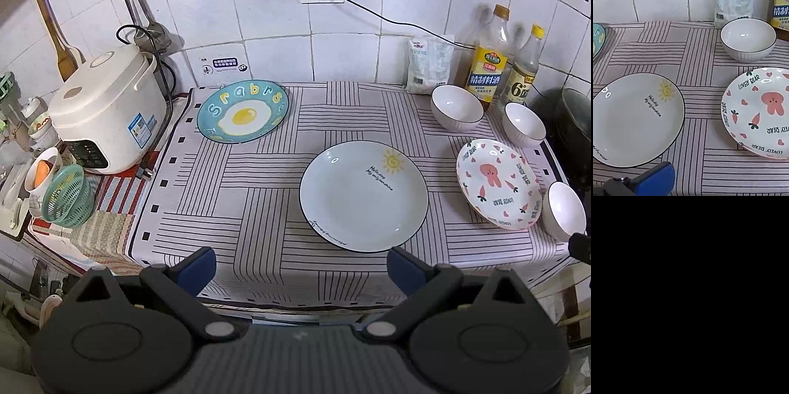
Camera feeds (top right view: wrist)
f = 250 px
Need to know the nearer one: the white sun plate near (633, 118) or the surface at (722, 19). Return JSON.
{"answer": "white sun plate near (633, 118)"}
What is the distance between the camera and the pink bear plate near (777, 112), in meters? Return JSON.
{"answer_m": 0.452}
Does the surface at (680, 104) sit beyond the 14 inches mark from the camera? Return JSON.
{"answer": true}
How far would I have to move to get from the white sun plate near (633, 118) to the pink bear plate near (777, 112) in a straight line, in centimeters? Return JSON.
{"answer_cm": 27.6}
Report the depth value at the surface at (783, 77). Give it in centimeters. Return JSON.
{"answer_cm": 47.9}
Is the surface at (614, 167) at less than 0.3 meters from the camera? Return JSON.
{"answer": false}
